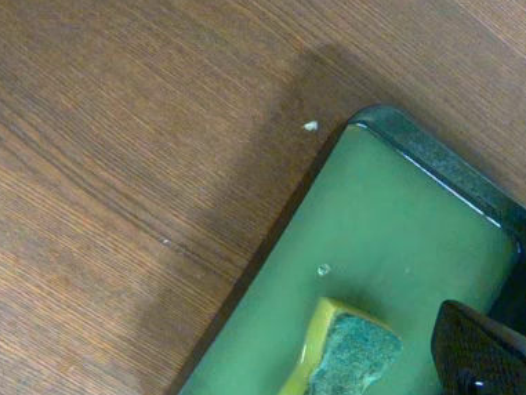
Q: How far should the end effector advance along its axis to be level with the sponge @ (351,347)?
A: 6 in
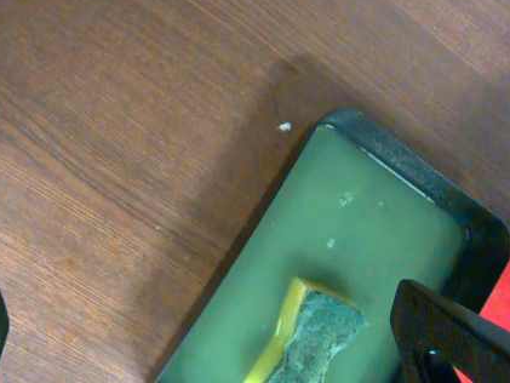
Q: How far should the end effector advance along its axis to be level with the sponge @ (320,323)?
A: 5 in
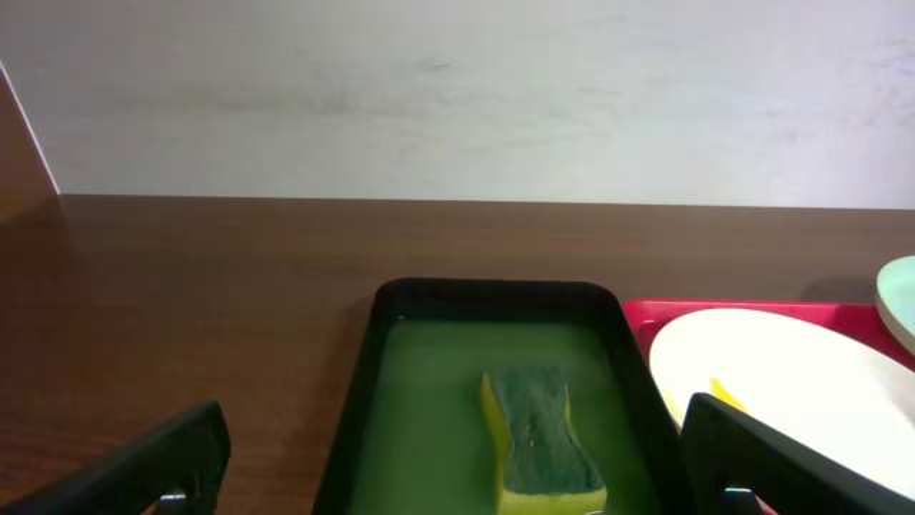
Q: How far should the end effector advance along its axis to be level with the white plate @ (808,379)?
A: 8 in
